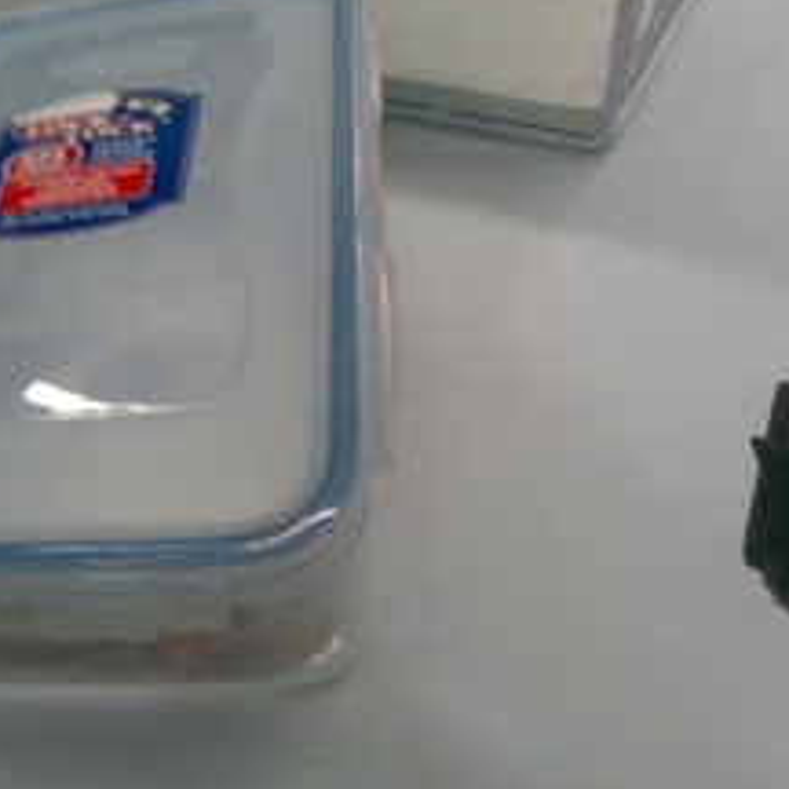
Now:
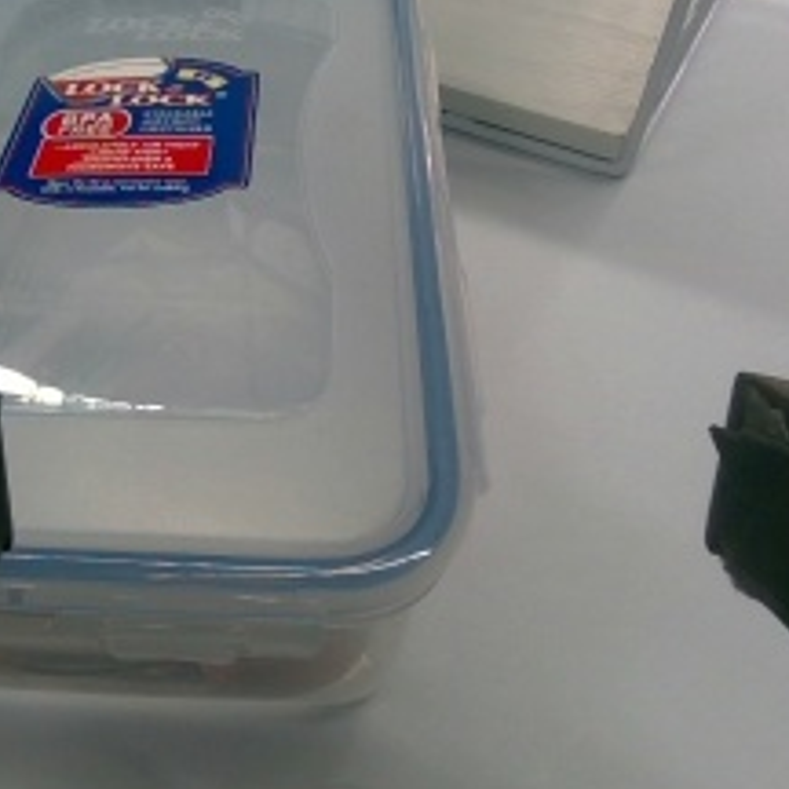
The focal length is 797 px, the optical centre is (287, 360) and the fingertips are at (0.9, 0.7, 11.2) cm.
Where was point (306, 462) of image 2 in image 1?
[222, 449]
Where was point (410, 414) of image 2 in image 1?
[319, 397]
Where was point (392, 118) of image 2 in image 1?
[325, 125]
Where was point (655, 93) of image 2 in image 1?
[631, 63]
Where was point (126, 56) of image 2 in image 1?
[80, 94]
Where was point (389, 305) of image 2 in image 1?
[306, 298]
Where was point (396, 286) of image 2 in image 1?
[314, 280]
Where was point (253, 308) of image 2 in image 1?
[183, 313]
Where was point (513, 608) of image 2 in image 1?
[485, 584]
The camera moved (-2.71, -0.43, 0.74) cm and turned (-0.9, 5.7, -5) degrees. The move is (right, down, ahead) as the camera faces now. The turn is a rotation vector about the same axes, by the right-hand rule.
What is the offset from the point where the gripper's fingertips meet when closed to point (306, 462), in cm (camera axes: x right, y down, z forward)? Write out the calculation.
Same point in image 1: (222, 449)
Lens distortion: small
Without the rotation = (222, 449) rotated by (0.9, -5.7, 5) degrees = (134, 428)
Disparity in x = 134 - 306 = -172 px
Pixels from centre = 134 - 287 = -153 px
Depth = (focal length * move right - pixels from centre * move ahead) / disparity = (797 * (-2.71) - (-153) * 0.74) / (-172) = (-2159.87 - (-113.22)) / (-172) = -2046.65 / (-172) = 11.9 cm
Right of the camera = (x - centre x) * depth / focal length = (306 - 287) * 11.9 / 797 = 0.3 cm
Down from the camera = (y - centre y) * depth / focal length = (462 - 360) * 11.9 / 797 = 1.5 cm
From the fingertips = (right, down, depth) - fingertips = (0.3, 1.5, 11.9) - (0.9, 0.7, 11.2) = (-0.6, 0.8, 0.7) cm
Between the fingers? maybe
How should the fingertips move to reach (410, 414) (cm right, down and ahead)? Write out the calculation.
Same point in image 1: (319, 397)
Lens distortion: small
Without the rotation = (319, 397) rotated by (0.9, -5.7, 5) degrees = (237, 384)
Disparity in x = 237 - 410 = -173 px
Pixels from centre = 237 - 287 = -50 px
Depth = (focal length * move right - pixels from centre * move ahead) / disparity = (797 * (-2.71) - (-50) * 0.74) / (-173) = (-2159.87 - (-37)) / (-173) = -2122.87 / (-173) = 12.3 cm
Right of the camera = (x - centre x) * depth / focal length = (410 - 287) * 12.3 / 797 = 1.9 cm
Down from the camera = (y - centre y) * depth / focal length = (414 - 360) * 12.3 / 797 = 0.8 cm
From the fingertips = (right, down, depth) - fingertips = (1.9, 0.8, 12.3) - (0.9, 0.7, 11.2) = (1.0, 0.1, 1.1) cm
Between the fingers? maybe
